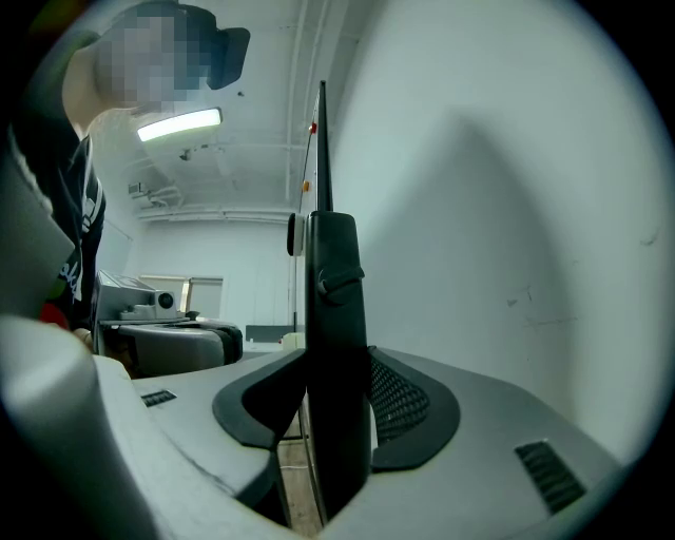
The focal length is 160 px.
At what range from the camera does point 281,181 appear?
90.77 inches

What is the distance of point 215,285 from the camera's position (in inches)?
79.01

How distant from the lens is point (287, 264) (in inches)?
90.77

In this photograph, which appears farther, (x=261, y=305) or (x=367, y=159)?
(x=261, y=305)

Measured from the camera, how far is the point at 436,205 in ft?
1.05

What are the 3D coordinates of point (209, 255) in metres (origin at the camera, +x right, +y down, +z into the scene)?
(-1.972, -0.196, 2.048)

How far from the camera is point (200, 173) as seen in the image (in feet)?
5.76

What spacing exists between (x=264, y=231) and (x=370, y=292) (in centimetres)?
228.7

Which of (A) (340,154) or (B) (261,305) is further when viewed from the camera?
(B) (261,305)

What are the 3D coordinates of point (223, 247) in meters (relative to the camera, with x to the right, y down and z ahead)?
(-1.774, -0.327, 2.135)

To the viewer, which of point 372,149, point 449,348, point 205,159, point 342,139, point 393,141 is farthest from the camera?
point 205,159

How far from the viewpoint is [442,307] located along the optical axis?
29.3 cm

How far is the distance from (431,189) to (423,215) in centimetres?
6.7

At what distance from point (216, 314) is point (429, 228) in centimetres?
259.9

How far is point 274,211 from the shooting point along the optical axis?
7.085ft

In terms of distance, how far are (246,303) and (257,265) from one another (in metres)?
0.57

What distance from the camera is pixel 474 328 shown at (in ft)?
0.72
